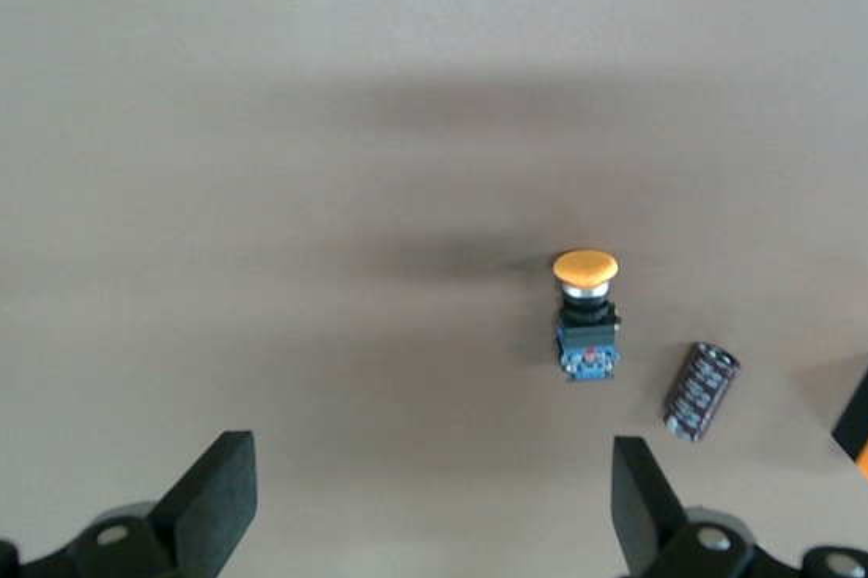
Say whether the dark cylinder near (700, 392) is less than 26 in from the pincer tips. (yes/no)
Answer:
Yes.
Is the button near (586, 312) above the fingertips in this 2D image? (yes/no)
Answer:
Yes.
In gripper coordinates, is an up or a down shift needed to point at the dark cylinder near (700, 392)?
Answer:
Down.
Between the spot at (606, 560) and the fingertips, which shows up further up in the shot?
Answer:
The fingertips.
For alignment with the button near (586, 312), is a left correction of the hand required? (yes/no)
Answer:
No.
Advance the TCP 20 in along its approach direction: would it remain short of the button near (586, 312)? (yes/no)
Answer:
No.
